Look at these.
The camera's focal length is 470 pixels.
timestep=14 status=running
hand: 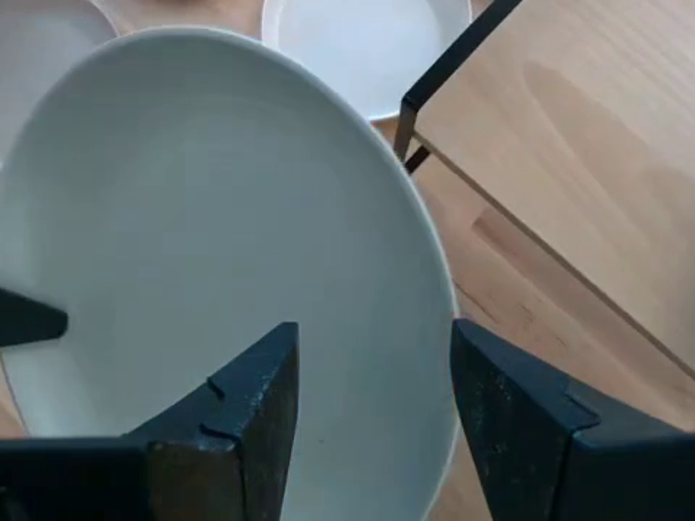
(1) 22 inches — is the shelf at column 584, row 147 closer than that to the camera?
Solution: Yes.
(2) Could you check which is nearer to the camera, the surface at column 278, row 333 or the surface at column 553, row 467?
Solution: The surface at column 553, row 467.
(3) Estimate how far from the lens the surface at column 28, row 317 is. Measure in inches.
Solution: 7.7 inches.
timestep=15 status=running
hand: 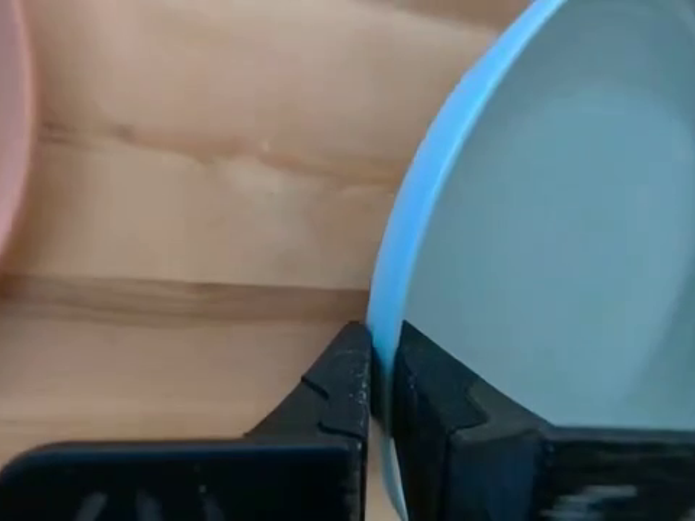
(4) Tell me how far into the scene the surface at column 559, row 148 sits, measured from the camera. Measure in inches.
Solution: 5.5 inches.
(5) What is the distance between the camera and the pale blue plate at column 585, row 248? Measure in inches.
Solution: 6.2 inches.
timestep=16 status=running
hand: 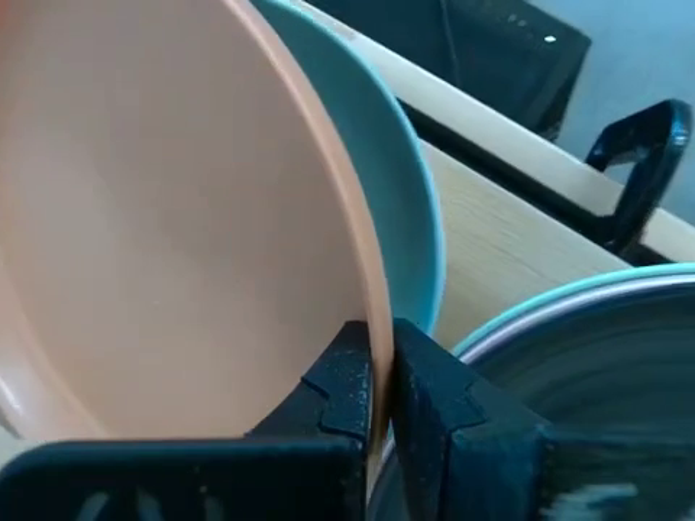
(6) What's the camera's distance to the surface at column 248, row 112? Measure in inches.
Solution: 4.3 inches.
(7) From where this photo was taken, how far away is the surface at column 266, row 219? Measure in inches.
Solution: 4.6 inches.
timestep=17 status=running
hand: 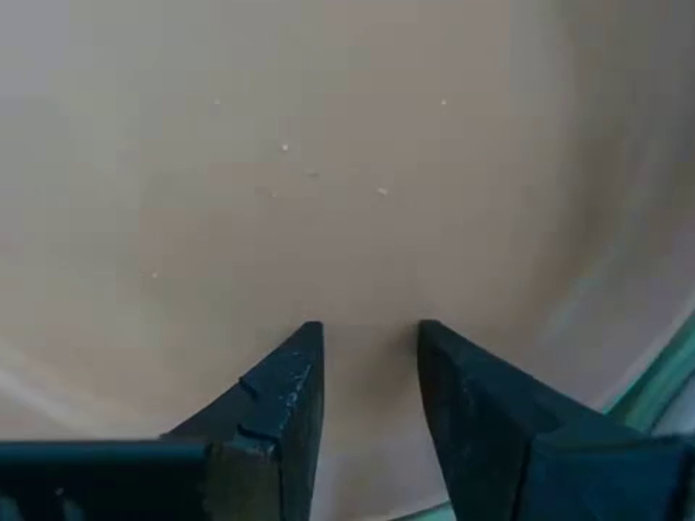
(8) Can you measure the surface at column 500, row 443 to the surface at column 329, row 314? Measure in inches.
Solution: 2.0 inches.
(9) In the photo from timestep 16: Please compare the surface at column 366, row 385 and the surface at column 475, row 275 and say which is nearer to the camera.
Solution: The surface at column 366, row 385.
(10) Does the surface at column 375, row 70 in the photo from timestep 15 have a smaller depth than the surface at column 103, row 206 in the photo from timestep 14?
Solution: Yes.
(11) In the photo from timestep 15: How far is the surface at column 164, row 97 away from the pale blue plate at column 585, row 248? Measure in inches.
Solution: 5.5 inches.
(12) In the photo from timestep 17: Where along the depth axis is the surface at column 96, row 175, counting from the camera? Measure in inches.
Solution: 4.2 inches.
